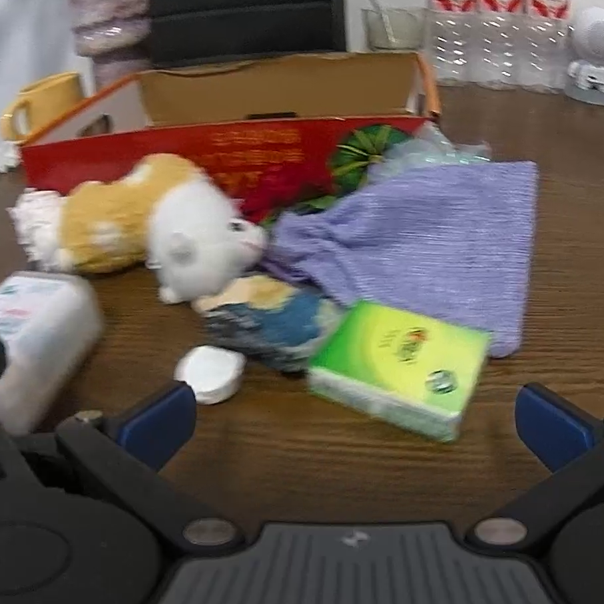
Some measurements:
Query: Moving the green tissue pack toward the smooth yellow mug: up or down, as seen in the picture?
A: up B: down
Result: A: up
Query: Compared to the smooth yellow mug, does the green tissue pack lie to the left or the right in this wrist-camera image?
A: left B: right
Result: B: right
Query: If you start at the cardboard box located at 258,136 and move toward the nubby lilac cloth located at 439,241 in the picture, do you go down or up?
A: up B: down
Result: B: down
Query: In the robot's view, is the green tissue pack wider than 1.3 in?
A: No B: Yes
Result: B: Yes
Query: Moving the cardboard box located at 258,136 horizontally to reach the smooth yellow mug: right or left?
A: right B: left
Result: B: left
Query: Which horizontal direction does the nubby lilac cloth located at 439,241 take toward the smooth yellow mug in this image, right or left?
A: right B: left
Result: B: left
